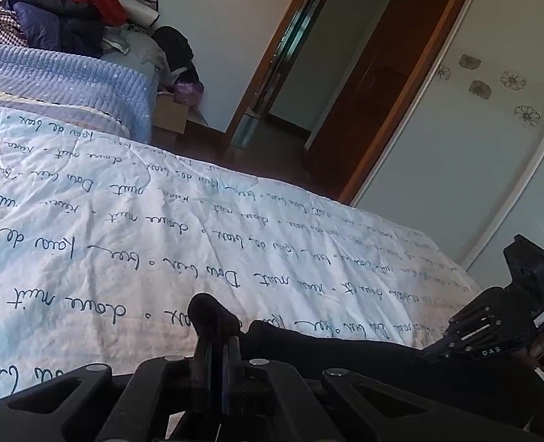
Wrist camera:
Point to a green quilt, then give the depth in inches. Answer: not found
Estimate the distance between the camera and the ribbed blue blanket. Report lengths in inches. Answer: 25.8 inches
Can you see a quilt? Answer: yes
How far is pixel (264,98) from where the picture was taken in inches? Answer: 165.0 inches
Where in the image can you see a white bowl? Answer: no white bowl visible
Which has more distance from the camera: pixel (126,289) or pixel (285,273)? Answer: pixel (285,273)
